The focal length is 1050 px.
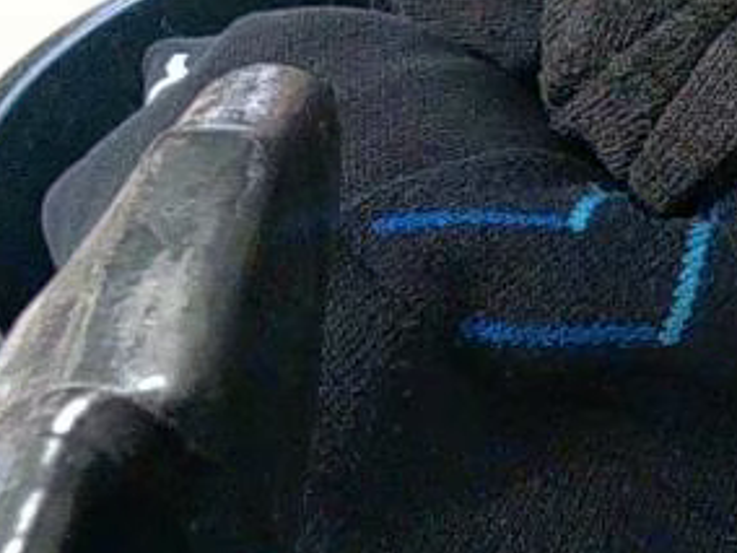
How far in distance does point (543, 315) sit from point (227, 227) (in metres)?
0.065

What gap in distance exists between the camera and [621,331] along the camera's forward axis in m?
0.126

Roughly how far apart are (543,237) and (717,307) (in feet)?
0.076

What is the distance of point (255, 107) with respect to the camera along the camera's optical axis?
85 mm

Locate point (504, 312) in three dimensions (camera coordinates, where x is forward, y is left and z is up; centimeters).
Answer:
(12.6, -1.6, -0.4)

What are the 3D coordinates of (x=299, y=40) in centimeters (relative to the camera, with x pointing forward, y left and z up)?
(16.6, 1.1, 3.8)

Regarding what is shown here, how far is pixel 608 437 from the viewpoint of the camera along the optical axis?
13.1 centimetres

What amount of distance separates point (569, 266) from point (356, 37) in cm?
5.8

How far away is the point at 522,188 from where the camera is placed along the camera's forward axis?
13.3 cm

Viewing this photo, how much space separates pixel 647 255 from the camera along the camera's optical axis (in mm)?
127

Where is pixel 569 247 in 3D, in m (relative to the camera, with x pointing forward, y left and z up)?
(0.126, -0.024, 0.004)

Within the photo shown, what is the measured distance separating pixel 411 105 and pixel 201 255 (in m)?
0.088

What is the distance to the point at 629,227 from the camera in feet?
0.420

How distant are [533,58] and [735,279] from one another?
0.175 ft

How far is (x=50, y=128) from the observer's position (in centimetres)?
33.2

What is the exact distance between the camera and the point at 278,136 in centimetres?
8.1

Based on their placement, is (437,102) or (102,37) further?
(102,37)

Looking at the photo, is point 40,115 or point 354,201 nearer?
point 354,201

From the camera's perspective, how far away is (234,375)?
6.4cm

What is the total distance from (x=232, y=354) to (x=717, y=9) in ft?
0.298
